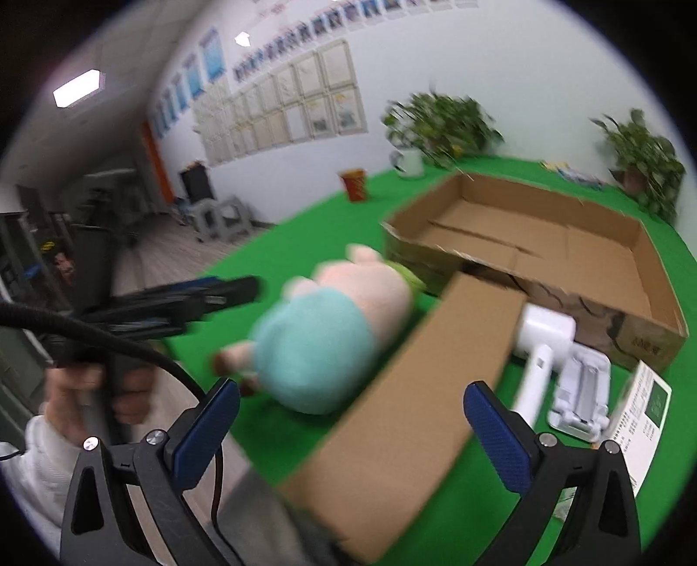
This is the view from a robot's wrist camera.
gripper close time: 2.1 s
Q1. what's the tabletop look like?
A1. It's a plain bright green surface.

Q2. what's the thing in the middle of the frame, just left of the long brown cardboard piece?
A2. a plush toy

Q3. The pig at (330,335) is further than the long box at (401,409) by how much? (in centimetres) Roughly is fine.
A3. Something like 4 cm.

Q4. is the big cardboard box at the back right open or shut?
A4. It's open at the top.

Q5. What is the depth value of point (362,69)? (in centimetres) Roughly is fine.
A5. Point (362,69) sits about 117 cm away.

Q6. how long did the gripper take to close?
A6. It took 2.1 s to close.

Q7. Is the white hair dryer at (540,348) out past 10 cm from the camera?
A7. yes

